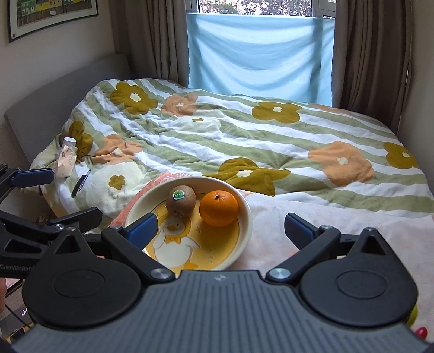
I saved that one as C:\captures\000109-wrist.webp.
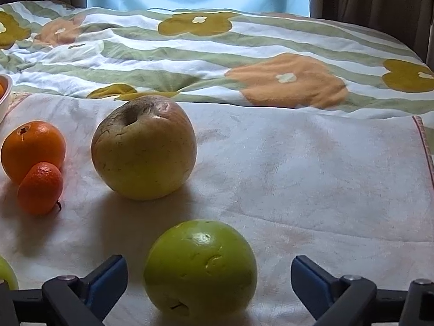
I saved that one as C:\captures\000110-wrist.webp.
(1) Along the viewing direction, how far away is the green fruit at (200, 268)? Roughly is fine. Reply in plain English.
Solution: Relative to the camera, the green fruit at (200, 268) sits at a depth of 12 cm.
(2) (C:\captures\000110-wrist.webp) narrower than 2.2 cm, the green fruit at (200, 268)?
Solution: no
